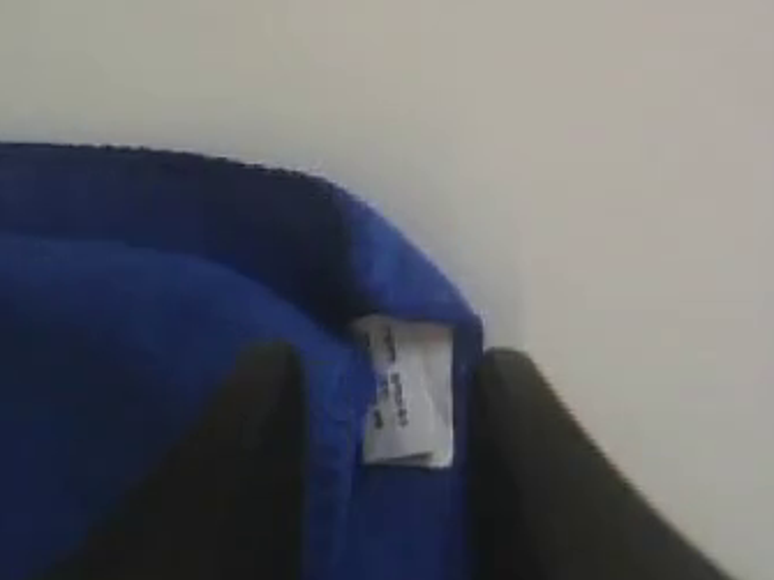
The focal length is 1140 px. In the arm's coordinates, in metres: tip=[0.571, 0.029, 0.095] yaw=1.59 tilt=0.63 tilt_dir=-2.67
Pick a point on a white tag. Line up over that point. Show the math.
White tag: pixel (412, 417)
Where the gripper would land: (522, 410)
Error right in the image ≈ -0.019 m
Error up in the image ≈ -0.002 m
Image right, in the arm's axes = (cos(yaw), sin(yaw)) = (cos(1.59), sin(1.59)) = (-0.019, 1.000)
Image up, in the arm's axes = (-sin(yaw), cos(yaw)) = (-1.000, -0.019)
Move = error right · image right + error up · image up = -0.019 · (-0.019, 1.000) + (-0.002) · (-1.000, -0.019) = (0.002, -0.019) m
New position = tip + move = (0.571, 0.029) + (0.002, -0.019) = (0.573, 0.010) m
Distance to move = √(0.002² + (-0.019)²) = 0.019 m
Lined up already (within 0.02 m)? 0.019 < 0.02, so yes
